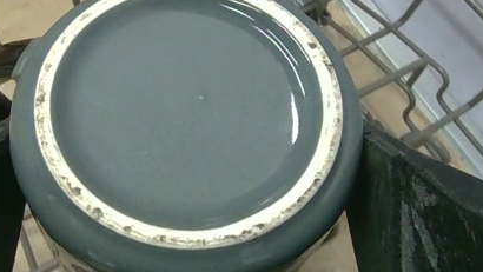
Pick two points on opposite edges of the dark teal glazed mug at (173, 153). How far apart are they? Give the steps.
Real size ≈ 7.9 cm
Edge pixels: (44, 232), (337, 53)
Size in pixels = √((337 − 44)² + (232 − 53)²) = 343 px
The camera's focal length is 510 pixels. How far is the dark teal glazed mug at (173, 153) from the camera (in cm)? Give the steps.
Depth = focal length × real size ÷ size in pixels = 510 × 7.9 ÷ 343 = 11.7 cm
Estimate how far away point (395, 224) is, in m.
0.103
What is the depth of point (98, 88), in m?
0.120
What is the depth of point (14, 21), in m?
0.364
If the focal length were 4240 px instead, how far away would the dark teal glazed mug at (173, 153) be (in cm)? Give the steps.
Depth = focal length × real size ÷ size in pixels = 4240 × 7.9 ÷ 343 = 97.7 cm
